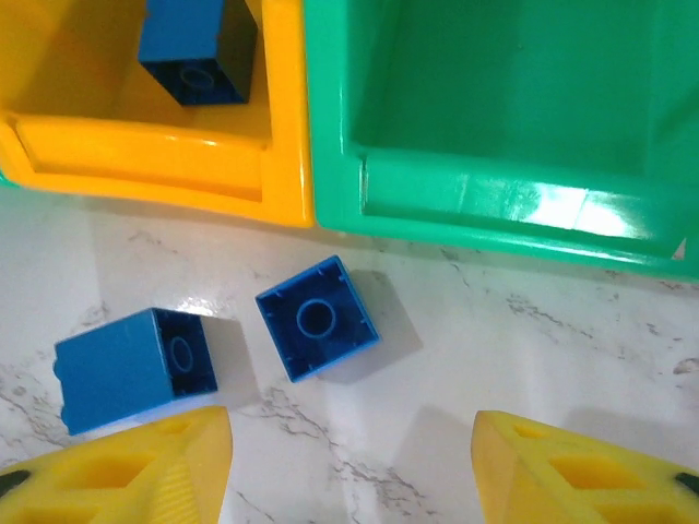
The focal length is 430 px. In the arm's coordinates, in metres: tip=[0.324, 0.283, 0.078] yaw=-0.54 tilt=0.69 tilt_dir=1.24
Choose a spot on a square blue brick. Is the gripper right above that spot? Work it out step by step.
Square blue brick: pixel (319, 320)
Spot straight below the gripper: (382, 408)
Offset right in the image ≈ -0.019 m
Offset up in the image ≈ 0.030 m
Image right, in the arm's axes = (cos(yaw), sin(yaw)) = (cos(-0.54), sin(-0.54)) = (0.858, -0.514)
Image up, in the arm's axes = (-sin(yaw), cos(yaw)) = (0.514, 0.858)
Move = offset right × image right + offset up × image up = -0.019 × (0.858, -0.514) + 0.030 × (0.514, 0.858) = (-0.001, 0.036) m
Goal = tip + move = (0.324, 0.283) + (-0.001, 0.036) = (0.323, 0.319) m
Distance to move = √((-0.001)² + 0.036²) = 0.036 m
Lined up (within 0.02 m)? 0.036 ≥ 0.02, so no
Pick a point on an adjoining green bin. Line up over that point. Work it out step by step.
Adjoining green bin: pixel (492, 191)
Spot straight below the gripper: (382, 408)
Offset right in the image ≈ 0.036 m
Offset up in the image ≈ 0.061 m
Image right, in the arm's axes = (cos(yaw), sin(yaw)) = (cos(-0.54), sin(-0.54)) = (0.858, -0.514)
Image up, in the arm's axes = (-sin(yaw), cos(yaw)) = (0.514, 0.858)
Move = offset right × image right + offset up × image up = 0.036 × (0.858, -0.514) + 0.061 × (0.514, 0.858) = (0.062, 0.034) m
Goal = tip + move = (0.324, 0.283) + (0.062, 0.034) = (0.386, 0.317) m
Distance to move = √(0.062² + 0.034²) = 0.071 m
Lined up before moving (within 0.02 m)? 0.071 ≥ 0.02, so no
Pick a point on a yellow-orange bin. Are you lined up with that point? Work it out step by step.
Yellow-orange bin: pixel (142, 164)
Spot straight below the gripper: (382, 408)
Offset right in the image ≈ -0.075 m
Offset up in the image ≈ 0.080 m
Image right, in the arm's axes = (cos(yaw), sin(yaw)) = (cos(-0.54), sin(-0.54)) = (0.858, -0.514)
Image up, in the arm's axes = (-sin(yaw), cos(yaw)) = (0.514, 0.858)
Move = offset right × image right + offset up × image up = -0.075 × (0.858, -0.514) + 0.080 × (0.514, 0.858) = (-0.023, 0.107) m
Goal = tip + move = (0.324, 0.283) + (-0.023, 0.107) = (0.301, 0.390) m
Distance to move = √((-0.023)² + 0.107²) = 0.109 m
Lined up (within 0.02 m)? 0.109 ≥ 0.02, so no
